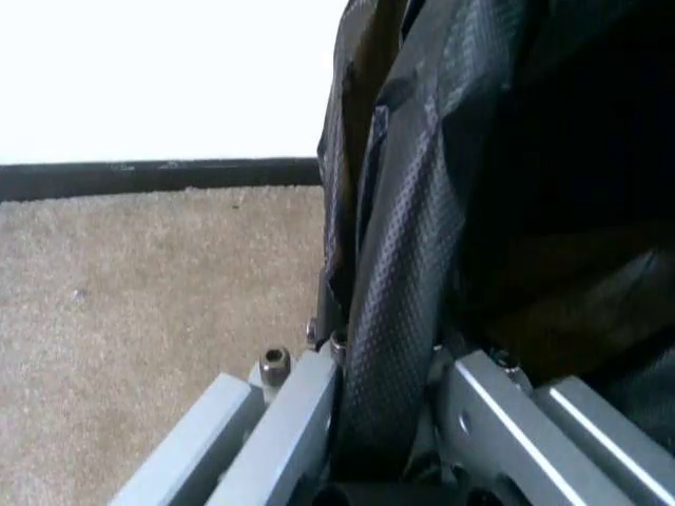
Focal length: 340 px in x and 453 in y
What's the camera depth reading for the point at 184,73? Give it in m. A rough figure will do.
0.42 m
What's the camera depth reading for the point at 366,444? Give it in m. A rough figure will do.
0.08 m
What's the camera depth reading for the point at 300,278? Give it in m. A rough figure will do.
0.56 m
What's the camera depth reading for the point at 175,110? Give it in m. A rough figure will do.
0.46 m
